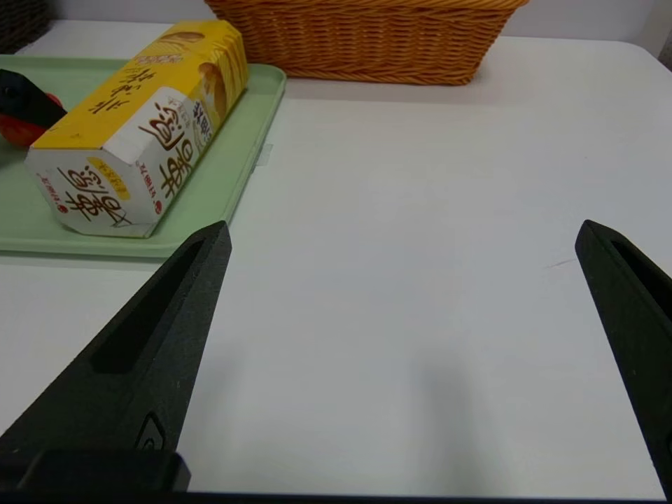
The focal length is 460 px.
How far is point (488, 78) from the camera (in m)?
0.466
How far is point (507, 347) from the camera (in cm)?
22.2
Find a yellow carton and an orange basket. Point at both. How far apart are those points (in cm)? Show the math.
Yellow carton: pixel (111, 162), depth: about 23.1 cm
Orange basket: pixel (376, 40), depth: about 40.7 cm
Gap in the image plane: about 20.2 cm
Depth gap = 40.7 - 23.1 = 17.6 cm
Total distance = sqrt(gap in the image plane^2 + depth gap^2) = sqrt(20.2^2 + 17.6^2) = 26.8 cm
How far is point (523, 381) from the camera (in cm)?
20.9
